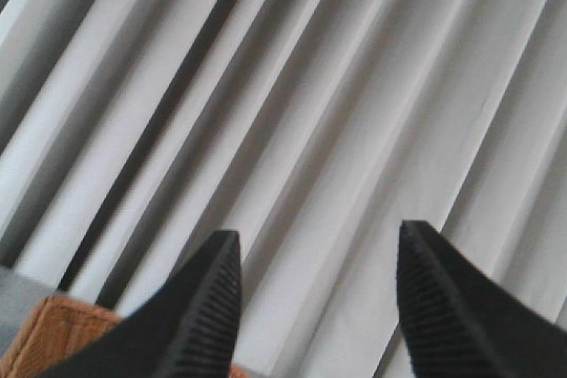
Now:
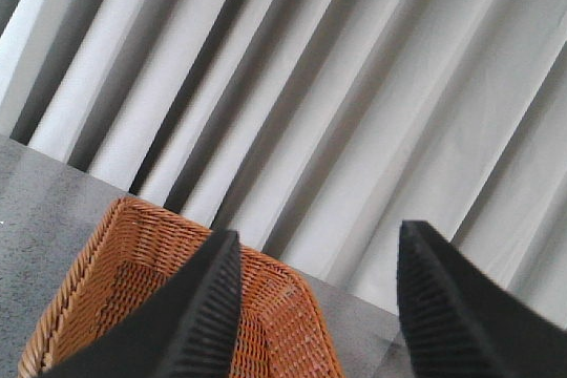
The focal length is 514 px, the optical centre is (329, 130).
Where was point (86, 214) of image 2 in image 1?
[9, 315]
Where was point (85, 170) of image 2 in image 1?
[12, 265]
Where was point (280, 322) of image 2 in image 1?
out of view
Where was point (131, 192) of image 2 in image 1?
[61, 289]
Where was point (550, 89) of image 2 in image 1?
[482, 167]
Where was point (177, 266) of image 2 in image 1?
hidden
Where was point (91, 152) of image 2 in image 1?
[18, 247]
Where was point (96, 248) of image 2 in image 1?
[19, 353]
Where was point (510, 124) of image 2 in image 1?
[448, 201]
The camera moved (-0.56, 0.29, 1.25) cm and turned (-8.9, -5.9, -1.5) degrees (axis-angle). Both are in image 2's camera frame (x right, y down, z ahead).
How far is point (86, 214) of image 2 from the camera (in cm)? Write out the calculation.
Same point in image 1: (9, 315)
Lens distortion: small
Corrected for the turn = (9, 315) rotated by (8.9, 5.9, 1.5) degrees = (86, 215)
Parallax in y = 215 − 214 = 1 px, too small to triangulate
Depth ≈ 58.7 cm
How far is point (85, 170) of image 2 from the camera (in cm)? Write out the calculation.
Same point in image 1: (12, 265)
Lens distortion: small
Corrected for the turn = (12, 265) rotated by (8.9, 5.9, 1.5) degrees = (86, 170)
Parallax in x = 86 − 85 = 1 px, too small to triangulate
Depth ≈ 72.6 cm
